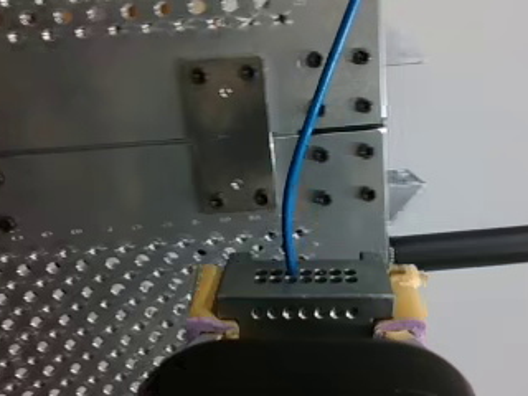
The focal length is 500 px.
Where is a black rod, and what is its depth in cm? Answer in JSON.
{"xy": [499, 246], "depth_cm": 39.1}
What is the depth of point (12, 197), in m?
0.327
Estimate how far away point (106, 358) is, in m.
0.363
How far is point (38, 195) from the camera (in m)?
0.328
